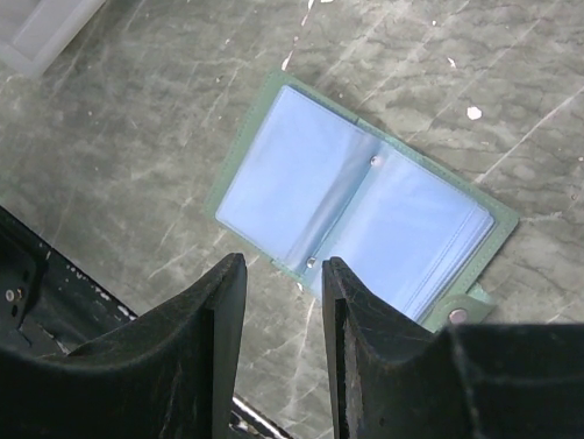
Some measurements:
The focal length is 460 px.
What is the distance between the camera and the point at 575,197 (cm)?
21.7cm.

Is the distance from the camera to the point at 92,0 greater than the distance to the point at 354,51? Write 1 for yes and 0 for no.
1

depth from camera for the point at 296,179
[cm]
26.8cm.

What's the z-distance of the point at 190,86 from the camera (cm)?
31.7cm.

